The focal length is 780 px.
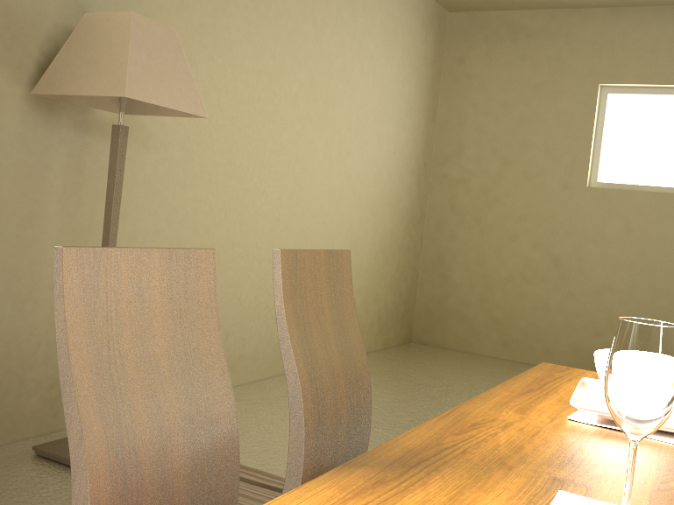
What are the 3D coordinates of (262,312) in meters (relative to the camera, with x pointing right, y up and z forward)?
(-0.46, -0.37, 4.82)

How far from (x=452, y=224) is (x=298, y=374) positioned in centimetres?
547

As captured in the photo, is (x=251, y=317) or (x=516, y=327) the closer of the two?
(x=251, y=317)

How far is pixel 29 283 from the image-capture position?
3210 millimetres

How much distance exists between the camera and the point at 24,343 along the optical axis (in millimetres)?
3226

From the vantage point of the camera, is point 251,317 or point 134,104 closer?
point 134,104

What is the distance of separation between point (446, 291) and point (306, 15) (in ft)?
9.90

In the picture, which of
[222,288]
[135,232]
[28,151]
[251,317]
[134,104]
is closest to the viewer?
[28,151]

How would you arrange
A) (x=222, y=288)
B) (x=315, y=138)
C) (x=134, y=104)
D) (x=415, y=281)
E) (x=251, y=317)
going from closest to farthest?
(x=134, y=104), (x=222, y=288), (x=251, y=317), (x=315, y=138), (x=415, y=281)

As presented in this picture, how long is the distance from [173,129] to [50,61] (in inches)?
32.3

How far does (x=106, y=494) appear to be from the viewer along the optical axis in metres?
1.08

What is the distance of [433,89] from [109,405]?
607 cm

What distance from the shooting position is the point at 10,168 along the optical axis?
306cm

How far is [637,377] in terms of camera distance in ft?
2.67

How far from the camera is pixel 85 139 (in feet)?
11.1

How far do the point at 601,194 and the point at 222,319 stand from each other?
3.48 meters

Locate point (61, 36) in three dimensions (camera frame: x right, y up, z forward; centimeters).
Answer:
(-114, 90, 320)

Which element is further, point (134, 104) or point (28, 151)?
point (134, 104)

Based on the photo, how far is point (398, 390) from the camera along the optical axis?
199 inches

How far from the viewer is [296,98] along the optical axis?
4867mm

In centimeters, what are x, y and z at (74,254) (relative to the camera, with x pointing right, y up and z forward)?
(-37, 0, 110)

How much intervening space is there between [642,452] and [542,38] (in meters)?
5.90

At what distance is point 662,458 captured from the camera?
1.18m
